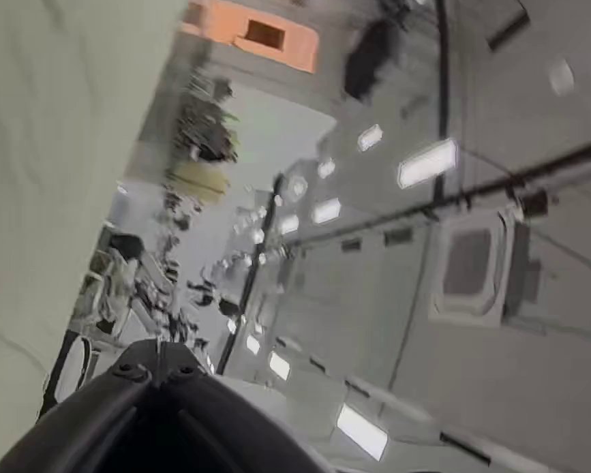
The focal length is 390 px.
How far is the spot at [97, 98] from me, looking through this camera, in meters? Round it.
roughly 0.57m
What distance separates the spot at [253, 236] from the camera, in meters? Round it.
roughly 9.72m
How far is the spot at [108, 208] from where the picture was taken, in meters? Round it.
roughly 1.02m
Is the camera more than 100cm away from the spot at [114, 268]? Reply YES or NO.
YES
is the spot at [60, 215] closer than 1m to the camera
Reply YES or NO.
YES
